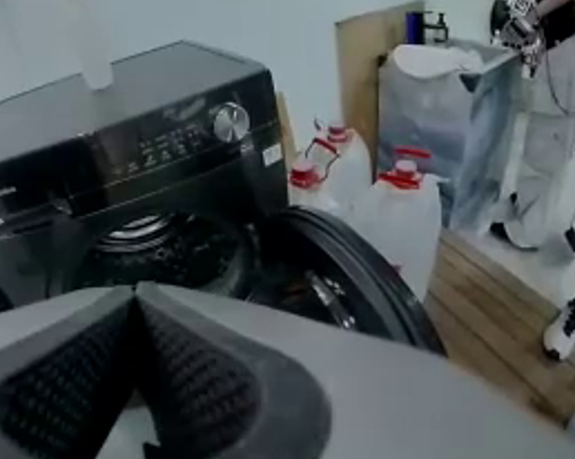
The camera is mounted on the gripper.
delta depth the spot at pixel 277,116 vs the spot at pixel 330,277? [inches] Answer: It's 3.4 inches farther away.
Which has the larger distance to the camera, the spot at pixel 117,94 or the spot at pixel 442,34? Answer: The spot at pixel 442,34, it's more distant.
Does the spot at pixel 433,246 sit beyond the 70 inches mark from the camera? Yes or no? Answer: No.
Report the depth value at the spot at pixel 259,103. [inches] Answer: 21.0 inches.
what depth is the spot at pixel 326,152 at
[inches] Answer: Roughly 35.5 inches.
